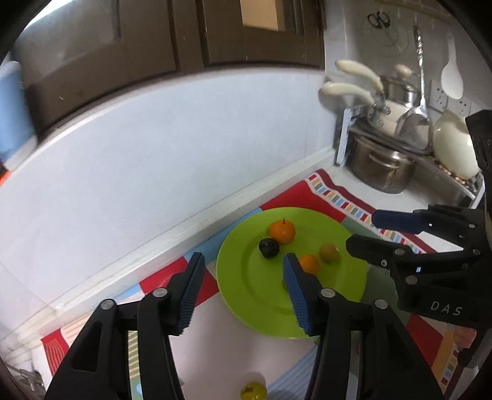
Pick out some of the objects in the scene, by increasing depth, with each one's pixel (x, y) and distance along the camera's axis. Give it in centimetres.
orange fruit: [309, 263]; 23.4 cm
green plate: [250, 284]; 24.5 cm
brown round fruit: [328, 253]; 24.9 cm
black ball: [269, 247]; 26.5 cm
orange fruit: [283, 231]; 27.6 cm
stainless steel pot: [385, 170]; 33.4 cm

